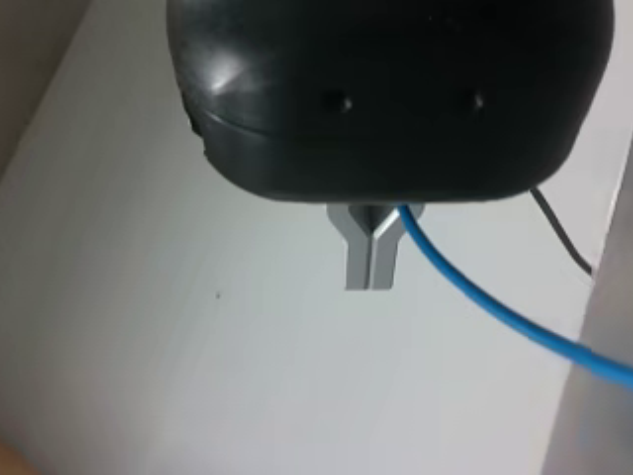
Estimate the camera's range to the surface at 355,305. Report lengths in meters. 1.148 meters
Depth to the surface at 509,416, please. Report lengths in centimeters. 92.2 centimeters
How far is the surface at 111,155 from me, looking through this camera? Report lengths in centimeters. 181.8 centimeters
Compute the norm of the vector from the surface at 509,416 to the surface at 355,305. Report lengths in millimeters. 350 millimeters
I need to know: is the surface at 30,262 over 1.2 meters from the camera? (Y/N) Y
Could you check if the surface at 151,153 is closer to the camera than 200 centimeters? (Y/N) Y
